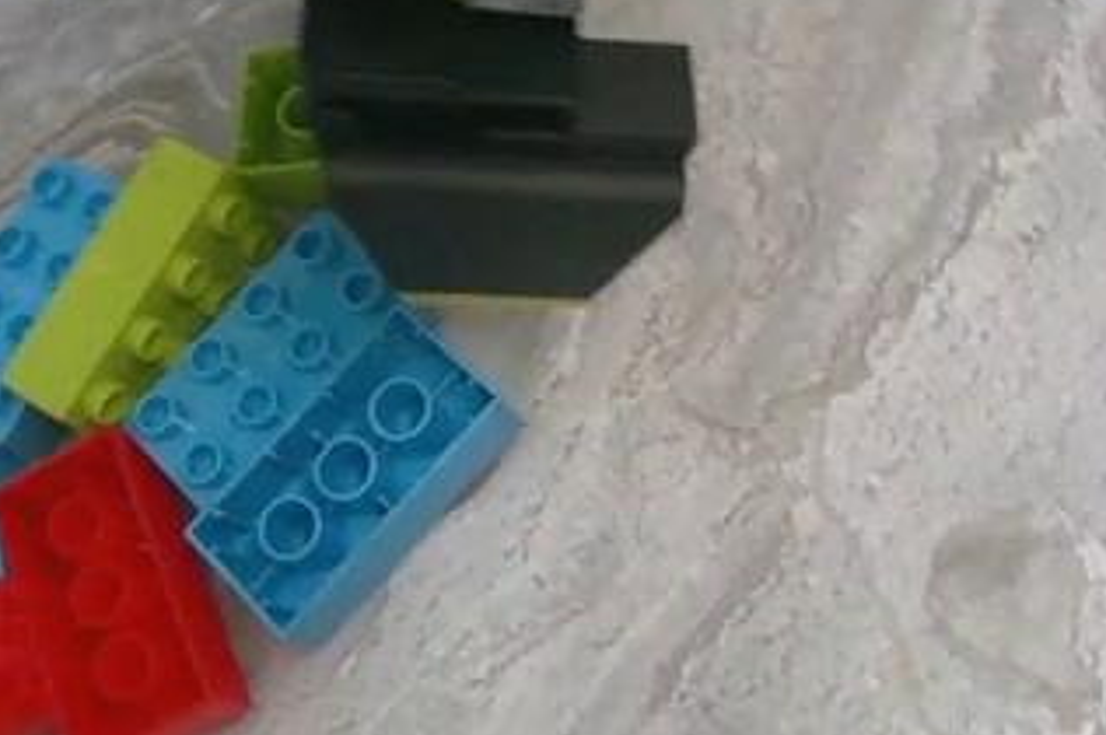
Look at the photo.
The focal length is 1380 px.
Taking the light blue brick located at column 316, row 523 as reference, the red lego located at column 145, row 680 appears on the left side in the photo.
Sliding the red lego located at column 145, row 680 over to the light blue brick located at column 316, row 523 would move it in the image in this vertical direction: up.
